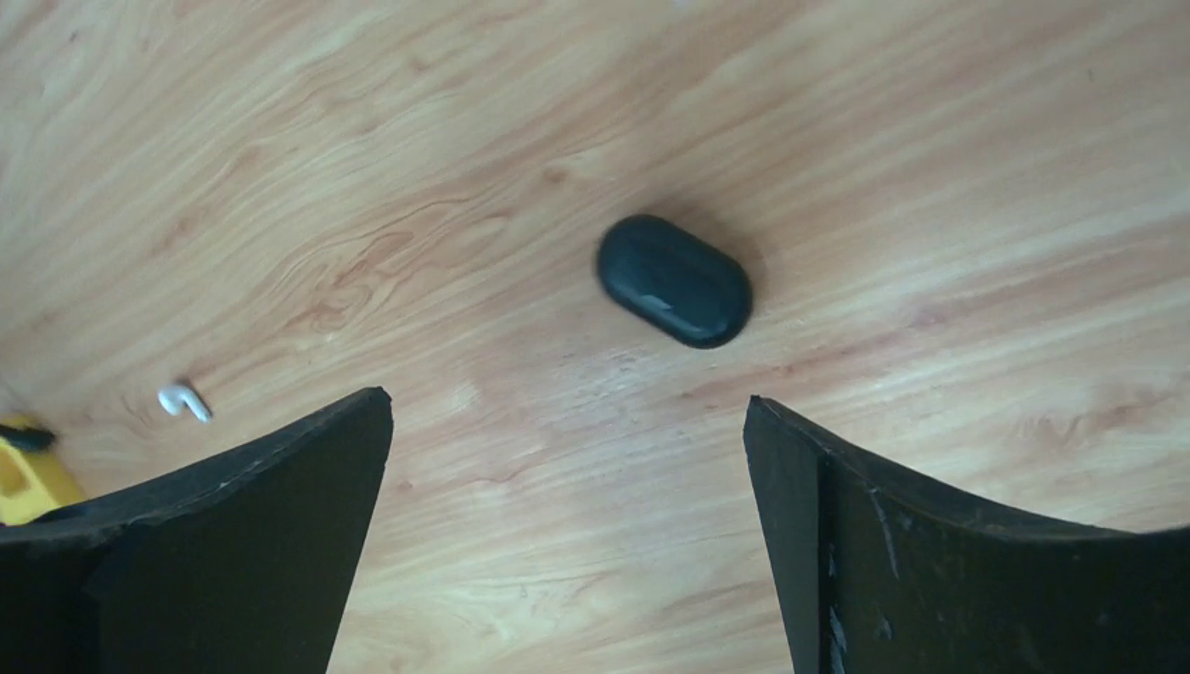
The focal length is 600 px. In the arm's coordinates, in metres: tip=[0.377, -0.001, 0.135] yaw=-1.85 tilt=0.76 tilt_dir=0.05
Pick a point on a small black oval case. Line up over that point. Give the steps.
Small black oval case: at (671, 277)
Where the gripper would land: (661, 329)
Offset right in the picture ≈ 0.009 m
Offset up in the picture ≈ 0.024 m
Picture right, in the arm's axes = (cos(yaw), sin(yaw)) = (cos(-1.85), sin(-1.85)) = (-0.276, -0.961)
Picture up, in the arm's axes = (-sin(yaw), cos(yaw)) = (0.961, -0.276)
Move = offset right × picture right + offset up × picture up = 0.009 × (-0.276, -0.961) + 0.024 × (0.961, -0.276) = (0.021, -0.015) m
Target = tip + move = (0.377, -0.001) + (0.021, -0.015) = (0.398, -0.016) m
Length of the move = √(0.021² + (-0.015)²) = 0.026 m
Lined up to begin with (within 0.02 m)? 0.026 ≥ 0.02, so no
